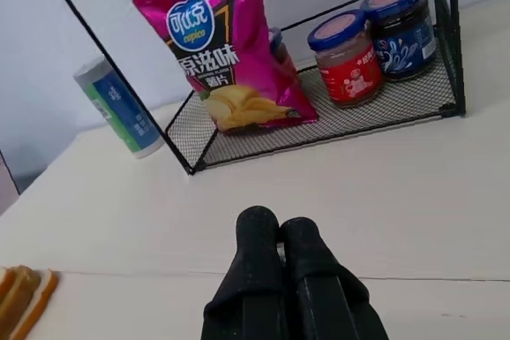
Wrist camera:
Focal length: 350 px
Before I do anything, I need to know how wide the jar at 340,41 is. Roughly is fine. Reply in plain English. About 55 mm, judging by the image.
